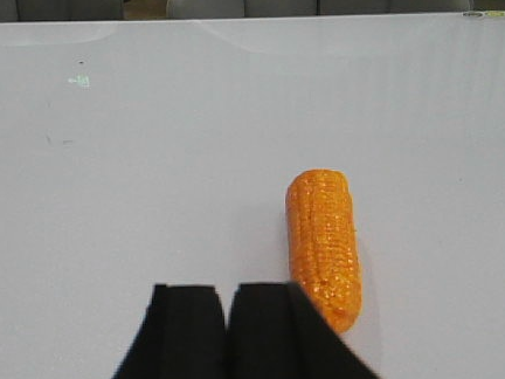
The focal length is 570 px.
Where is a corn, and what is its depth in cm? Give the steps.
Location: (323, 245)
Edges: (289, 256), (357, 248)
Span in the image = √((357 − 289)² + (256 − 248)²) = 68 px
True span ≈ 4.0 cm
Depth = focal length × true span / span in the image = 570 × 4.0 / 68 = 33.5 cm
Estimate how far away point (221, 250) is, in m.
0.39
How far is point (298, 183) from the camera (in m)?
0.39
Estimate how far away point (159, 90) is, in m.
0.64
